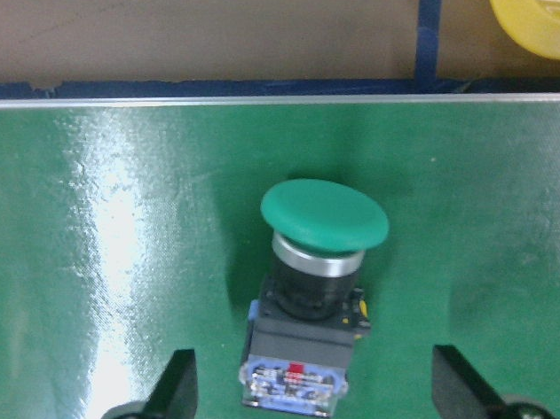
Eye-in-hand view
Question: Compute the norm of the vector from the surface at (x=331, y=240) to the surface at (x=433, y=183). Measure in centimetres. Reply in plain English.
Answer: The distance separating the surface at (x=331, y=240) and the surface at (x=433, y=183) is roughly 4.3 cm.

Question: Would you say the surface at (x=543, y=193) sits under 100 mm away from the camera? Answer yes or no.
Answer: No

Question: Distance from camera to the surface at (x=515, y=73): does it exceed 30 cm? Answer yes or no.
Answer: No

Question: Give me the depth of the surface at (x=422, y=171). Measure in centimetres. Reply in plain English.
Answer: The range from the camera to the surface at (x=422, y=171) is 13.9 cm.

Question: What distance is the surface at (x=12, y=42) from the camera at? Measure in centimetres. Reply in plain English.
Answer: The surface at (x=12, y=42) lies at roughly 19.3 cm from the camera.

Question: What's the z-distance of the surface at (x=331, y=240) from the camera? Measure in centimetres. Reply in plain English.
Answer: The surface at (x=331, y=240) sits 12.7 cm from the camera.

